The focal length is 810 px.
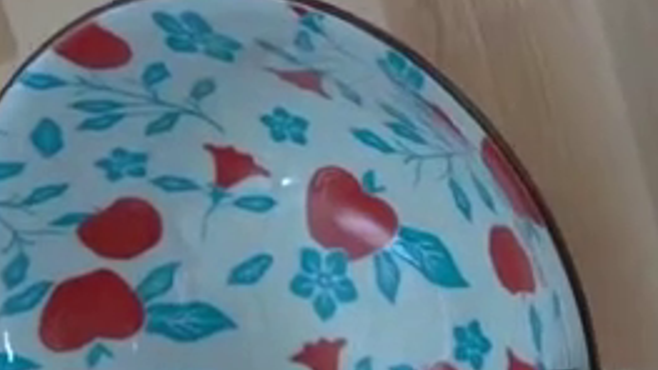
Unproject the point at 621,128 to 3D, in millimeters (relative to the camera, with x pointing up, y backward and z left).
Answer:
(12, -163, -60)

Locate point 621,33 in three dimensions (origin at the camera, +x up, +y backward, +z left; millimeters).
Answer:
(32, -163, -60)

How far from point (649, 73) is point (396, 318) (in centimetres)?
7.2

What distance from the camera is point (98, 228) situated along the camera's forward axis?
167 millimetres

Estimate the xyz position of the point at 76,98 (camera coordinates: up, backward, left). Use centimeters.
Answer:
(1.4, -15.2, 4.1)

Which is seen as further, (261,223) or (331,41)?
(261,223)

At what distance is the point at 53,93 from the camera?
0.493 feet

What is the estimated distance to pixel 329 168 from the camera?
0.538 ft

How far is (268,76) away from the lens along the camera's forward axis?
150 millimetres

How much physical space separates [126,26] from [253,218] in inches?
1.82

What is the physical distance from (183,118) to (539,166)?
71mm

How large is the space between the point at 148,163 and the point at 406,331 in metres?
0.058

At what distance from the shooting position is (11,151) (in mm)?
155

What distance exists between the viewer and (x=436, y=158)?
15.0 cm

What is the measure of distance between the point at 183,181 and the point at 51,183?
22 mm

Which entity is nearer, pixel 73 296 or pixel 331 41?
pixel 331 41

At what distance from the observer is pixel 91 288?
0.557ft

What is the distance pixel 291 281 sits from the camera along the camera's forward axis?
0.172 meters

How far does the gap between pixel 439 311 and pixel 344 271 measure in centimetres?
2.2

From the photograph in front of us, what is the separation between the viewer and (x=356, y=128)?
156 millimetres
